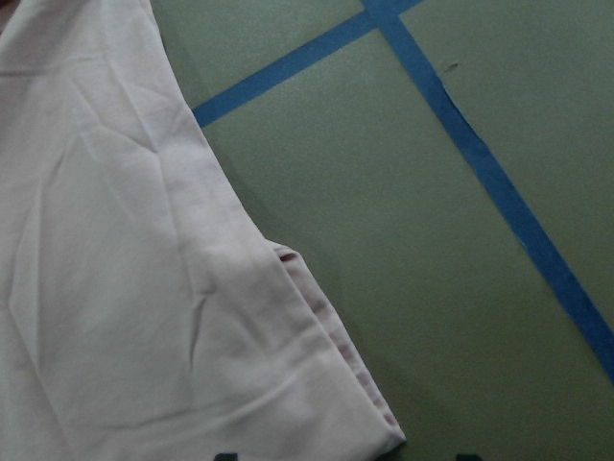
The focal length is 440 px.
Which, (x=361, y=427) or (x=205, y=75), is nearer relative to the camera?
(x=361, y=427)

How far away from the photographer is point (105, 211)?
186mm

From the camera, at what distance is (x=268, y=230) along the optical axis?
17.8 centimetres

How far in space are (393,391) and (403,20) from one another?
0.488 feet

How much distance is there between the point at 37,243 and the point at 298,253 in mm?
110

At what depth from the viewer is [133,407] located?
0.555ft

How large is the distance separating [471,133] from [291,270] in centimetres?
8.9

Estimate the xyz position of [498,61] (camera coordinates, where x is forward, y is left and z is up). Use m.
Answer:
(0.176, -0.076, 0.066)

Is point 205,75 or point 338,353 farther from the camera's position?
point 205,75

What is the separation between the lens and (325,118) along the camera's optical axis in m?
0.18

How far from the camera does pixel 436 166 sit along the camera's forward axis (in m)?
0.17

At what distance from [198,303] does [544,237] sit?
13.3 cm

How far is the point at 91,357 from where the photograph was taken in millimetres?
175

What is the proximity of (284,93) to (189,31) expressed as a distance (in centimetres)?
5.4

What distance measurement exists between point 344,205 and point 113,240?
0.10 meters

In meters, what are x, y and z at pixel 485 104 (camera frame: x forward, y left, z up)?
(0.174, -0.070, 0.049)

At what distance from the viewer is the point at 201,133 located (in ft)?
0.62

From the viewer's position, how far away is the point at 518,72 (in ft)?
0.57

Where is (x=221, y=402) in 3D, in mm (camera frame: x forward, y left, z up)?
(164, 32, -64)

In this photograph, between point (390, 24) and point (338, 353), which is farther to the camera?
point (390, 24)

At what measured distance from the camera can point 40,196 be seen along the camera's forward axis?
0.19 meters
